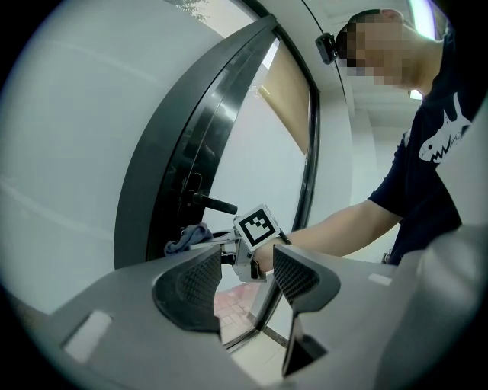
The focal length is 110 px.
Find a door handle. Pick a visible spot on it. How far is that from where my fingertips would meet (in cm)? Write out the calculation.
Where the fingertips would meet: pixel (253, 245), depth ≈ 11.0 cm
Door handle: pixel (214, 204), depth ≈ 25.6 cm
Ahead = object depth − fingertip depth = 25.6 − 11.0 = 14.6 cm
Right of the fingertips ≈ -7.8 cm
Down from the fingertips ≈ -2.7 cm
Straight-line distance = √(ahead² + right² + down²) = √(14.6² + (-7.8)² + (-2.7)²) = 16.8 cm
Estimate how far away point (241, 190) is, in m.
0.39
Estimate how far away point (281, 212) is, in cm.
61.3
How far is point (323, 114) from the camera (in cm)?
92.5
